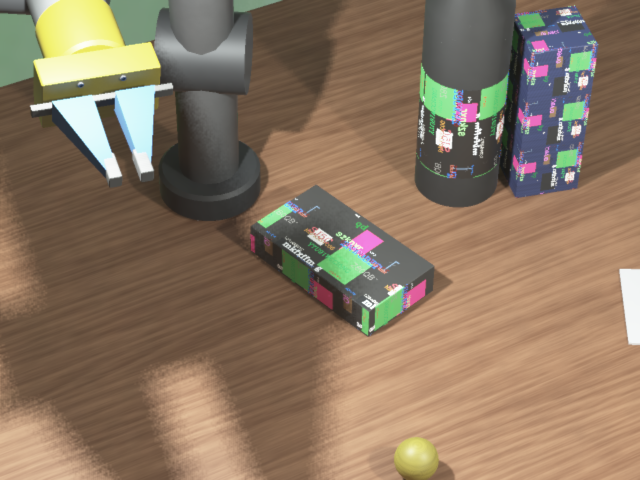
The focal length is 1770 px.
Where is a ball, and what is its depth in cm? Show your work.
Position in the image: (416, 459)
Opposite edges: (394, 458), (438, 458)
Size in pixels = 438 - 394 = 44 px
Real size: about 3.9 cm
Depth = focal length * real size / size in pixels = 1770 * 3.9 / 44 = 156.9 cm
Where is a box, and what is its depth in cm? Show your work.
Position in the image: (547, 101)
Opposite edges: (539, 194), (558, 8)
Size in pixels = sqrt((558 - 539)^2 + (194 - 8)^2) = 187 px
Real size: about 20.2 cm
Depth = focal length * real size / size in pixels = 1770 * 20.2 / 187 = 191.2 cm
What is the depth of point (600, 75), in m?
2.017
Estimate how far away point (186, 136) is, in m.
1.788
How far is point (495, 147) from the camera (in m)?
1.817
